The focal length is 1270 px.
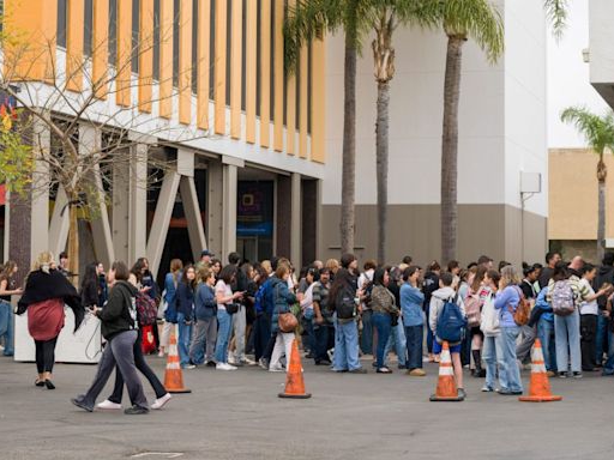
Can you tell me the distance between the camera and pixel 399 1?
1425 inches

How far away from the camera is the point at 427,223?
43994mm

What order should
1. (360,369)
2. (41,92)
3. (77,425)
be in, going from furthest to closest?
(41,92), (360,369), (77,425)

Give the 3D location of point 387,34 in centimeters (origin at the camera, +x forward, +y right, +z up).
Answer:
(3854, 245, 594)

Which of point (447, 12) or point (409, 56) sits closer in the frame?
point (447, 12)

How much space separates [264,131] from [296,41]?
10.0 ft

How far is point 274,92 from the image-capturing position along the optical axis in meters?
38.9

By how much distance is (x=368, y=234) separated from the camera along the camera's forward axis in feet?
146

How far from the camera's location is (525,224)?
4858 cm

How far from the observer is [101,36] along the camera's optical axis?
2815cm

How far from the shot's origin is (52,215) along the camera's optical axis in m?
28.2

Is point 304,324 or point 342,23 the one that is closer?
point 304,324

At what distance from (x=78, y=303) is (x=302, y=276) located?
7931 mm

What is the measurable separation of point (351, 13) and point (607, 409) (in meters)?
22.6

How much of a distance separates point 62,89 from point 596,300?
10.7m

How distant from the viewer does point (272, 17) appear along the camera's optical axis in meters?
38.7

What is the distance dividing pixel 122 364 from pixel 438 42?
1226 inches

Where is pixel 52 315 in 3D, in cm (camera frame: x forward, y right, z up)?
(1727, -345, -116)

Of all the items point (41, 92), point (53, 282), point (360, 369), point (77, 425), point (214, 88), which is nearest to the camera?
point (77, 425)

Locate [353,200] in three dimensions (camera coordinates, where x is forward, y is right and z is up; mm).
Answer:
(38301, 1390, 885)

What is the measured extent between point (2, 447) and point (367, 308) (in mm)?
11750

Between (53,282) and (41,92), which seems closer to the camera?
(53,282)

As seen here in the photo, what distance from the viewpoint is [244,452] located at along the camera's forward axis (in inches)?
450
